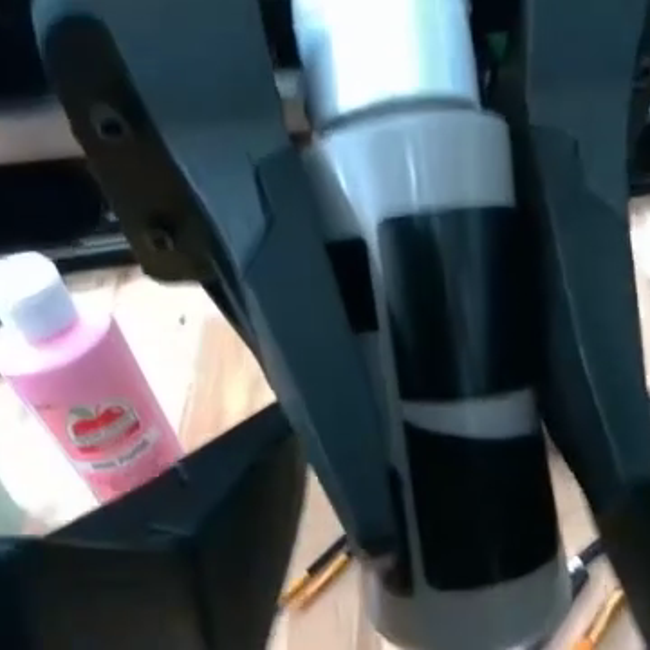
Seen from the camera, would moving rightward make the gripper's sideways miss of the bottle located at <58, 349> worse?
Yes.
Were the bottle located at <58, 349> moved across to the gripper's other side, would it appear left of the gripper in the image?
No.
